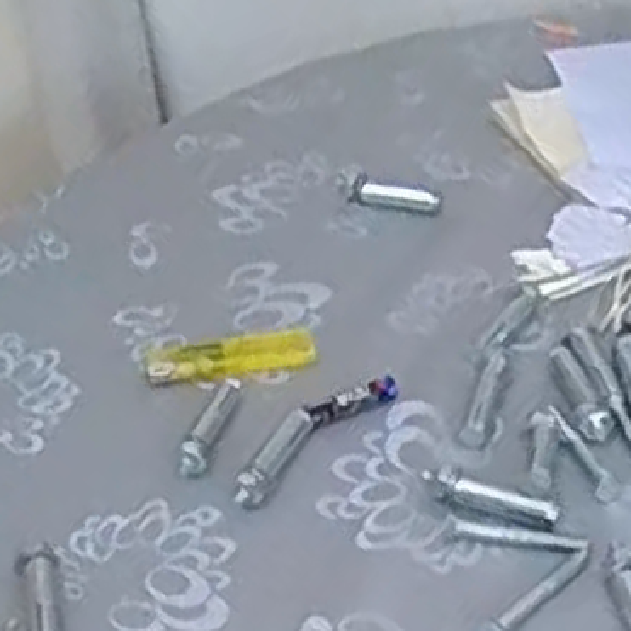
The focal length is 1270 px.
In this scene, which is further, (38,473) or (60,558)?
(38,473)

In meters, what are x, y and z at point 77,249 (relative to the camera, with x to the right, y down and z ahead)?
(-0.121, -0.033, 0.649)

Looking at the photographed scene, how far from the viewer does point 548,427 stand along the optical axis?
522mm

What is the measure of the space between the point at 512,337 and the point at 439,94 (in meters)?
0.224

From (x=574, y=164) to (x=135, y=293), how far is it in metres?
0.241

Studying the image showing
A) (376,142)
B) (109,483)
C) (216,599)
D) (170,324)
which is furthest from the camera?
(376,142)

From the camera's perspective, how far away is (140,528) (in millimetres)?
497

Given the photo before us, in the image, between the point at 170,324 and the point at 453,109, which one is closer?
the point at 170,324

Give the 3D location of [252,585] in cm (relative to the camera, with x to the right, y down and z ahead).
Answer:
(-2.4, 10.2, 47.2)

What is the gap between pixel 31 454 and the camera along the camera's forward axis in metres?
0.535

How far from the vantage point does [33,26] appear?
1.316 metres

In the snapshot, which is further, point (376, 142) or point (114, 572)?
point (376, 142)

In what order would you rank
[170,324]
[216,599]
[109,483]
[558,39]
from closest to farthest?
[216,599] < [109,483] < [170,324] < [558,39]

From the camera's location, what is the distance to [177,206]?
675mm

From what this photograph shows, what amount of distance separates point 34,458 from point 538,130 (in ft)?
1.118

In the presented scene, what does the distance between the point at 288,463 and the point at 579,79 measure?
34.6 cm

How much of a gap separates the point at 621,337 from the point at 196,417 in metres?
0.189

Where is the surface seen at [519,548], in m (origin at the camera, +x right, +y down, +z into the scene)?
(0.078, 0.089, 0.479)

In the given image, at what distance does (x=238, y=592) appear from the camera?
18.48 inches

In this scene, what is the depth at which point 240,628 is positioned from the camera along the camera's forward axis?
455 millimetres

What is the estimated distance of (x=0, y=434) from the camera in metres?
0.540

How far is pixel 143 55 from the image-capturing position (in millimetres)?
1349

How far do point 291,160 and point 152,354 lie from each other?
0.174 m
